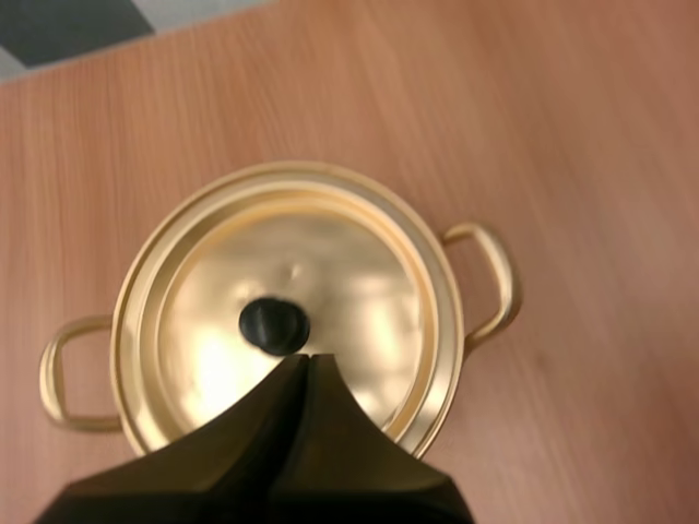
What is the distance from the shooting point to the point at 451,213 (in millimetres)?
285

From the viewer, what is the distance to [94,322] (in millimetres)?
229

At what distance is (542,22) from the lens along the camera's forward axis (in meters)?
0.315

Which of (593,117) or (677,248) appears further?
(593,117)

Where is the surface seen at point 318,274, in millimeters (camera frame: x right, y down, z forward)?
(-20, 7, 222)

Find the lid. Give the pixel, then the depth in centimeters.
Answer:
(300, 262), 22.4 centimeters

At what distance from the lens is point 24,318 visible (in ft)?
0.994

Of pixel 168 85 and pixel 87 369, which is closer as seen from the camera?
pixel 87 369

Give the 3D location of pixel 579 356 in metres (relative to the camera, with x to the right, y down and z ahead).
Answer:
(0.132, 0.057, 0.251)

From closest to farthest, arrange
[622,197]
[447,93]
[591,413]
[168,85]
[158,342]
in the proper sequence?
1. [158,342]
2. [591,413]
3. [622,197]
4. [447,93]
5. [168,85]

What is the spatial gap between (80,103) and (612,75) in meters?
0.413

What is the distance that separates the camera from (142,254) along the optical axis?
224mm

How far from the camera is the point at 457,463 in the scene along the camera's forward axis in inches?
9.60

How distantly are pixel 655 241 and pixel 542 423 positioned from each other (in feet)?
0.441

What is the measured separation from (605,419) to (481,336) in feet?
0.384

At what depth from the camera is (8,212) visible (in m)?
0.328

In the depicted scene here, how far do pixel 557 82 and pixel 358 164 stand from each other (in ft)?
0.505

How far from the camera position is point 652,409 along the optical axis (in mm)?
239
